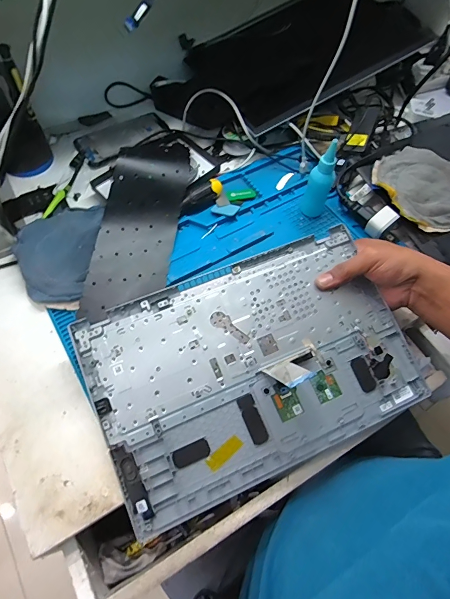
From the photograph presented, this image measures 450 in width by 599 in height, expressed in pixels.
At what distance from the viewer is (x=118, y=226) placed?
0.495m

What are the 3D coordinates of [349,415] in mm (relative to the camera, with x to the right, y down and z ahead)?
(142, 133, 415)

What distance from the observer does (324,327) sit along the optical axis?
43.9 centimetres

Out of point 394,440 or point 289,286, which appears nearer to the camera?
point 289,286

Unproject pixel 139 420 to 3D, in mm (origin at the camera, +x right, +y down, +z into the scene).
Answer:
(-91, 130, 388)

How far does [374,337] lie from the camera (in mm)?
442

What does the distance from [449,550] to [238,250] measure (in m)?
0.390

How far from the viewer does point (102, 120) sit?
651 millimetres

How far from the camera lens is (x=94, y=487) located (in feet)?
1.221

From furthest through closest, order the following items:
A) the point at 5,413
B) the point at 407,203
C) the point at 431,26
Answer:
the point at 431,26 > the point at 407,203 > the point at 5,413

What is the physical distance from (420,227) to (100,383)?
477 mm

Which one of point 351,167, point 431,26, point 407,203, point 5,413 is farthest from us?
point 431,26

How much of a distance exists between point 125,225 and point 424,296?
38.9 centimetres

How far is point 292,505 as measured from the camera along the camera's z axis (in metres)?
0.408

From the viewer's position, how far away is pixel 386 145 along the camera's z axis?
1.979 ft

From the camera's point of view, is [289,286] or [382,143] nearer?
[289,286]

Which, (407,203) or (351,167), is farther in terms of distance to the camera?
(351,167)

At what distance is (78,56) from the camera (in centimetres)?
59.7

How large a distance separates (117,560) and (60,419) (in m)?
0.177

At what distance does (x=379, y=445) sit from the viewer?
0.550 metres

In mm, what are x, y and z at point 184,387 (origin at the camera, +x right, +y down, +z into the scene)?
(-45, 98, 403)

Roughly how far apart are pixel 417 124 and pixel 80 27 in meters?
0.588

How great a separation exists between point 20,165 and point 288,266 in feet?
1.483
